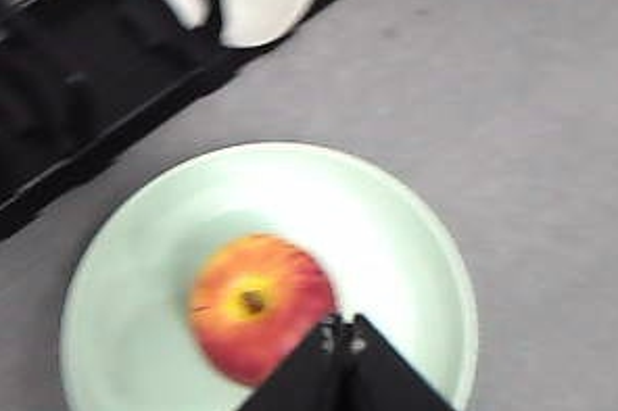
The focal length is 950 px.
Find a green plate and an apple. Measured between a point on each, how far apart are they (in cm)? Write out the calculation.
Green plate: pixel (145, 393), depth ~ 47.4 cm
Apple: pixel (259, 295), depth ~ 43.2 cm
Gap across the image ~ 8.2 cm
Depth gap = 47.4 - 43.2 = 4.2 cm
Distance = sqrt(gap across the image**2 + depth gap**2) = sqrt(8.2**2 + 4.2**2) = 9.2 cm
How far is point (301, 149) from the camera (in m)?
0.517
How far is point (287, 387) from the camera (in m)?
0.106
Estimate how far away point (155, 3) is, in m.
0.562
